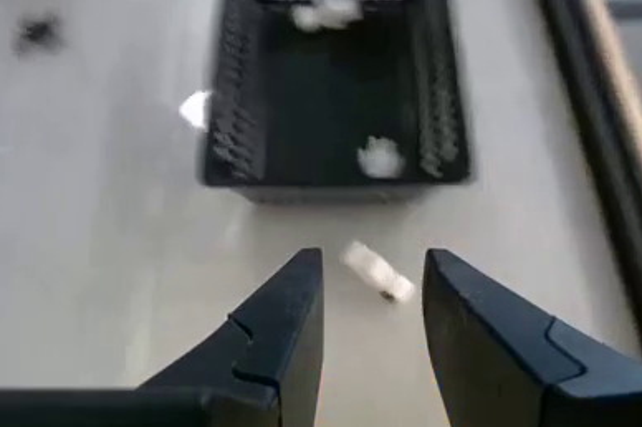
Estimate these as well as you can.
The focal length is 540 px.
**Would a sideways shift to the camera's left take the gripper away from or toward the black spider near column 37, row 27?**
Toward.

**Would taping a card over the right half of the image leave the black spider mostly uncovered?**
Yes.

